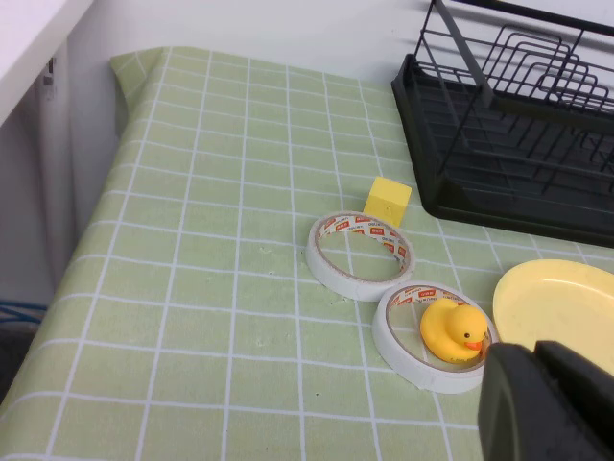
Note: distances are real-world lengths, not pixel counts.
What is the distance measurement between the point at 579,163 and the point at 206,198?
0.47 metres

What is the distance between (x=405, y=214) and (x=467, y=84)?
323 millimetres

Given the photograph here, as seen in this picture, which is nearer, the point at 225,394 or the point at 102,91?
the point at 225,394

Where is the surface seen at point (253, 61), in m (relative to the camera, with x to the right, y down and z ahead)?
(-0.064, -0.232, 0.747)

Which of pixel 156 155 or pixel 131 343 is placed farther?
pixel 156 155

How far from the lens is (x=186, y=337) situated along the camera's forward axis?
40.0cm

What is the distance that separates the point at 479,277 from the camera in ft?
1.69

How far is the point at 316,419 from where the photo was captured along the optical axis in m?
0.37

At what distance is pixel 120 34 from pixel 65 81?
0.10 metres

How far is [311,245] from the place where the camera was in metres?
0.47

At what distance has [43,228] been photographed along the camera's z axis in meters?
0.97

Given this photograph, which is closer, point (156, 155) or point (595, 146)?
point (156, 155)

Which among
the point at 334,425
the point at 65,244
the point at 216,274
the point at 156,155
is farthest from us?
the point at 65,244

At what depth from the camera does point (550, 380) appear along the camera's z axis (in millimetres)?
94

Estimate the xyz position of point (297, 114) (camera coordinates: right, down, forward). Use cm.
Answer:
(-0.7, -14.8, 67.0)

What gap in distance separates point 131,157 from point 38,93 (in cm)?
30.3

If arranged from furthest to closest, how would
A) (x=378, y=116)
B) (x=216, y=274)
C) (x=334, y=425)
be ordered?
(x=378, y=116)
(x=216, y=274)
(x=334, y=425)

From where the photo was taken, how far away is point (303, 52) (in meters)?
0.76

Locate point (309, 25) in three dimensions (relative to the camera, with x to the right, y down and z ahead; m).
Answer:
(0.007, -0.276, 0.742)

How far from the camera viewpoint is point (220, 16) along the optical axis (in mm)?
730

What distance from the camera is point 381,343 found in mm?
414

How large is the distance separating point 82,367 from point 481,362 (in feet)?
0.89

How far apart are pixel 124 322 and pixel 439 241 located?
29.3 centimetres
